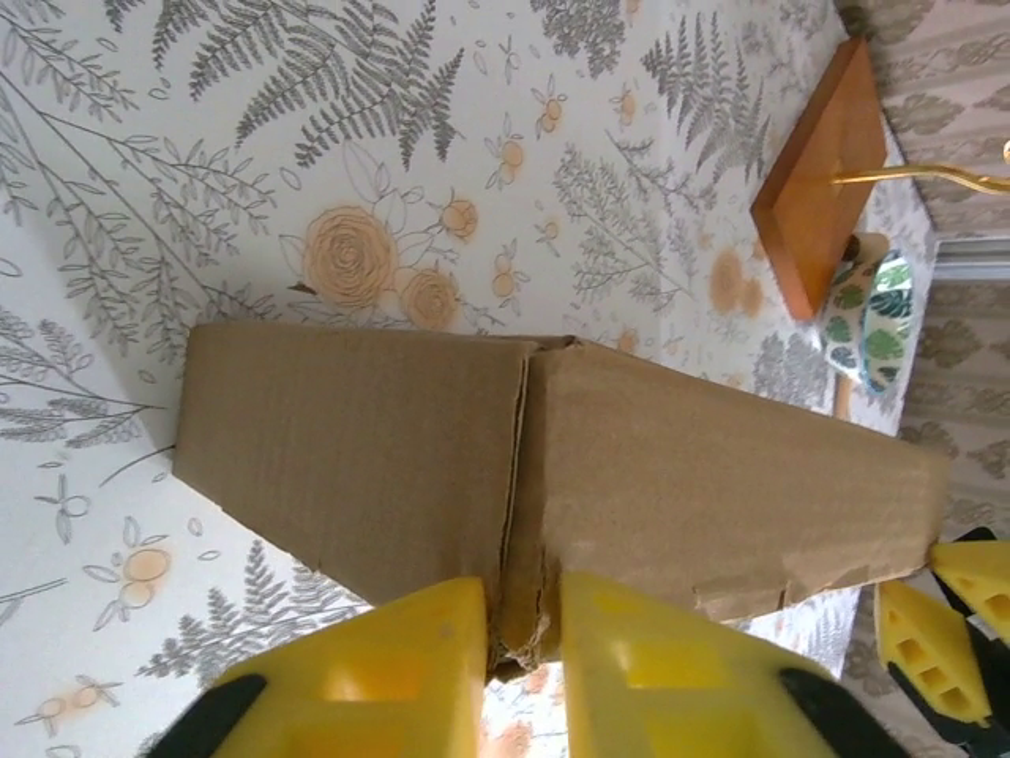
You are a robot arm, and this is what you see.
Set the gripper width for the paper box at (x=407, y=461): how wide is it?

Approx. 4.9cm.

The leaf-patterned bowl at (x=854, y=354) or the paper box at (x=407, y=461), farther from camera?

The leaf-patterned bowl.

